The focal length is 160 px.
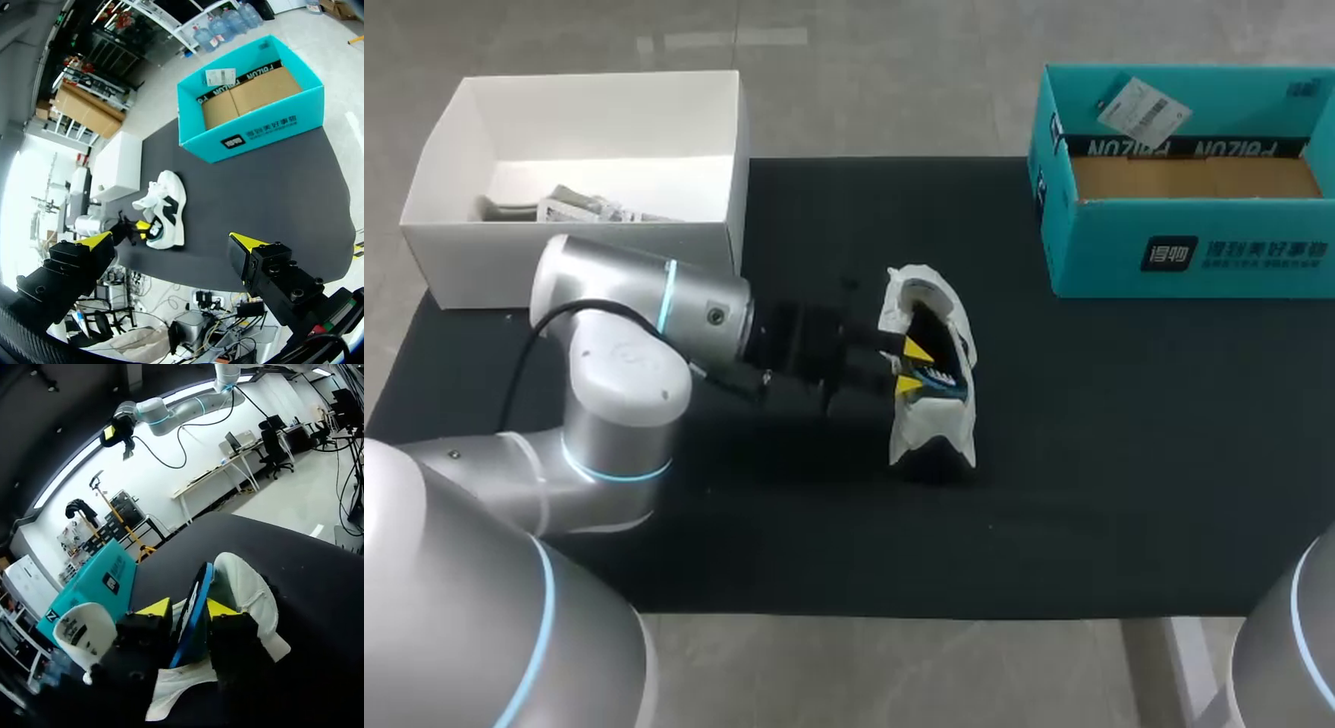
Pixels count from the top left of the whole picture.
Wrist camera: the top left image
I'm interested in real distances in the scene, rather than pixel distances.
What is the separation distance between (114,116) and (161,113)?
1583 mm

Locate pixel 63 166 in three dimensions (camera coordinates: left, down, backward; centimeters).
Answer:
(347.3, -44.5, -380.3)

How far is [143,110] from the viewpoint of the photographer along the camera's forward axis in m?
2.74

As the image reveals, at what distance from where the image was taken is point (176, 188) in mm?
555

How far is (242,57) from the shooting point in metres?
0.39

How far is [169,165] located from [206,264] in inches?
16.42

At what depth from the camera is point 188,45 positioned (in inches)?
77.04

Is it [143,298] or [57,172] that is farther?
[57,172]

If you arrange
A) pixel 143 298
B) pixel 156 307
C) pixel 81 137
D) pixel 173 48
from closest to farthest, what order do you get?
pixel 156 307 < pixel 143 298 < pixel 173 48 < pixel 81 137

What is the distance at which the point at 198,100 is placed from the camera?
23.45 inches

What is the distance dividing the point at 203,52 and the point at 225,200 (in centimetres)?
269.1

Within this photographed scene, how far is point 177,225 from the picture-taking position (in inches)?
20.92

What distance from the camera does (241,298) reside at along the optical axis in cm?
84.7

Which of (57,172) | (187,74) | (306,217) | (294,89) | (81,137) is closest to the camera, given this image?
(306,217)

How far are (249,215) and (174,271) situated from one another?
33.7 centimetres

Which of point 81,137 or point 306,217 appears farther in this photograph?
point 81,137

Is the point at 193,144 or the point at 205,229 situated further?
the point at 205,229

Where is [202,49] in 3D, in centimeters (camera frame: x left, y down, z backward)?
(-40.2, -223.0, -202.4)

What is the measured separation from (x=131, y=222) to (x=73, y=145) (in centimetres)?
505.3

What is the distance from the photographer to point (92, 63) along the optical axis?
7.882 feet

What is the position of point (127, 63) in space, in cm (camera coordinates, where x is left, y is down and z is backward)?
(152.2, -347.0, -354.9)

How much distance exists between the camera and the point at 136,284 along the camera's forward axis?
1722 mm

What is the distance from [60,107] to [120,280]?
366.0 cm
